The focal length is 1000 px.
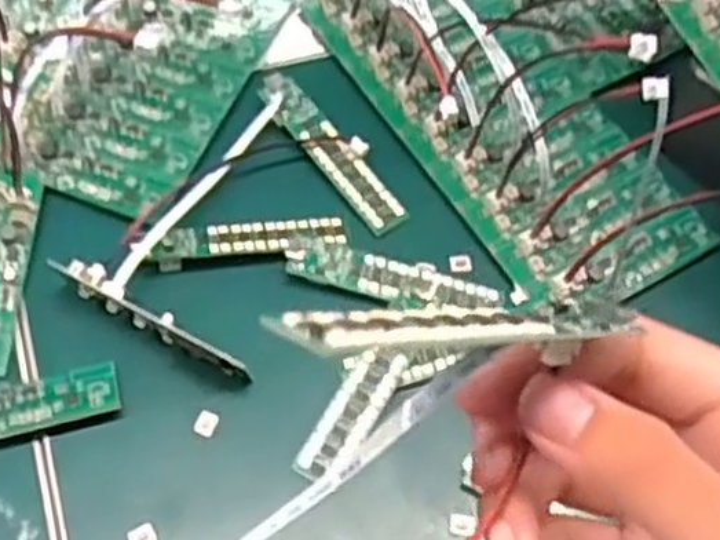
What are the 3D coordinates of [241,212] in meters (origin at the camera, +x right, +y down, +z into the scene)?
(-0.047, -0.023, 0.401)

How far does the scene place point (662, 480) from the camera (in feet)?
0.63

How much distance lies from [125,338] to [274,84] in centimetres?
12.8

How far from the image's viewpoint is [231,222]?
15.68 inches

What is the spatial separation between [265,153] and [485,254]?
99 millimetres

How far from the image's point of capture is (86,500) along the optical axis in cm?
34.1

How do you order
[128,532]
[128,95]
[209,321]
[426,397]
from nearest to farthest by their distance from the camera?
[426,397] < [128,532] < [209,321] < [128,95]

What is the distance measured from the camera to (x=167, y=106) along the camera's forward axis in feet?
1.38

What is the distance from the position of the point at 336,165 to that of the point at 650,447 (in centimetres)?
24.0

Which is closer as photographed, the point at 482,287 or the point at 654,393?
the point at 654,393

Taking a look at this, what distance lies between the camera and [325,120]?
1.381 feet

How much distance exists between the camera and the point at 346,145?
1.362 feet

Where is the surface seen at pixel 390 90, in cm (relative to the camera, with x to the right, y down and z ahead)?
(1.3, -7.7, 43.3)

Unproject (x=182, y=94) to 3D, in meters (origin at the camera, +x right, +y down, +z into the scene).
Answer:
(-0.076, -0.075, 0.425)

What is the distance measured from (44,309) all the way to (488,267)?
171 mm

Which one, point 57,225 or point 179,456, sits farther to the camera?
point 57,225

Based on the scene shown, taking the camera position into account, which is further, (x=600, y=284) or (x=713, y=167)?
(x=713, y=167)

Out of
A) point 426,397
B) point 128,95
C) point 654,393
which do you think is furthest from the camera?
point 128,95

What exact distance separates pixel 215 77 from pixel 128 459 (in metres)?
0.17

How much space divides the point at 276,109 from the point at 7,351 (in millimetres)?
147

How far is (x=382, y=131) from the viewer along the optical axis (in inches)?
16.73

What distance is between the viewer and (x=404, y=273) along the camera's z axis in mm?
390

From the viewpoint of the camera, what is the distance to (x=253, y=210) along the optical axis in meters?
0.40
